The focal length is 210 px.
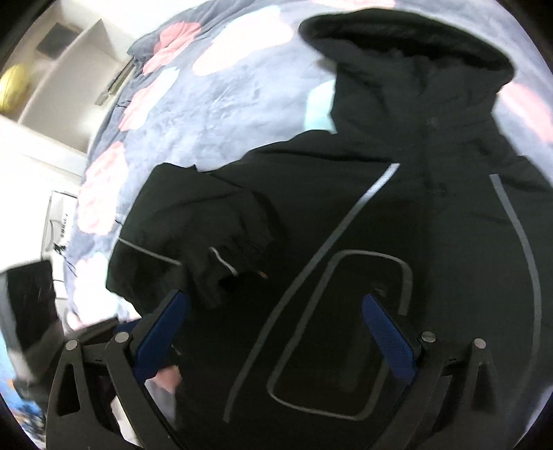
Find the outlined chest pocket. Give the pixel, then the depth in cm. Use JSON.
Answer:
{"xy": [345, 328], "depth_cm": 17.4}

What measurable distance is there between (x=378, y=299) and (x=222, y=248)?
0.17 metres

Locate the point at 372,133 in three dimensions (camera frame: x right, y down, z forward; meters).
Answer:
(0.099, -0.099, 0.184)

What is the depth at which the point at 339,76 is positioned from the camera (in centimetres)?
20.5

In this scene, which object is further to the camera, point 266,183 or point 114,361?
point 266,183

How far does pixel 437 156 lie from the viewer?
15.8cm

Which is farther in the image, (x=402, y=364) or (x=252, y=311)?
(x=252, y=311)

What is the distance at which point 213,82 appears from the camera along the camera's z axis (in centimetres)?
32.8

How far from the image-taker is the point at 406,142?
0.563ft

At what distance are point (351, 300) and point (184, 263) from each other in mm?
177

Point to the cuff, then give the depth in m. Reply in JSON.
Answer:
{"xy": [227, 256], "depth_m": 0.220}

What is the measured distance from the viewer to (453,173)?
151mm

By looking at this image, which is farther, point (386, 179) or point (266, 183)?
point (266, 183)

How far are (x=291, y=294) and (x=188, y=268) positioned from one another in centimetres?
11.4

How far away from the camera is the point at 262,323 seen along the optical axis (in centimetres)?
20.3

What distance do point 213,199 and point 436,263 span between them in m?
0.24

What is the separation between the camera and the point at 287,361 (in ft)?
0.61

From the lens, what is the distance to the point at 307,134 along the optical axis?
0.699 feet

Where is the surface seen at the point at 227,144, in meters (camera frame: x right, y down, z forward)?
(-0.068, -0.123, 0.284)
